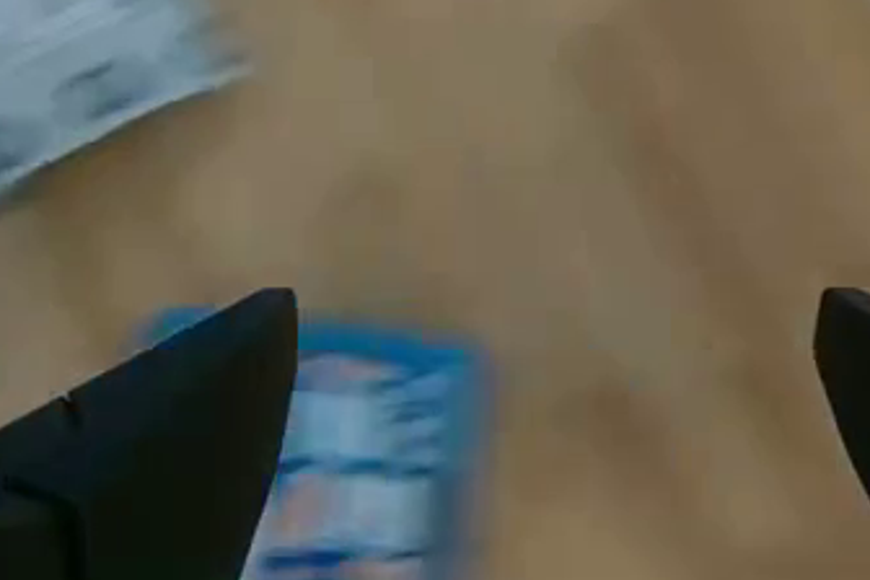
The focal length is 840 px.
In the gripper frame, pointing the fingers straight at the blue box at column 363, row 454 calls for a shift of 6.3 cm left and 14.6 cm down.
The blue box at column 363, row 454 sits 22.9 cm from the gripper's fingertips.
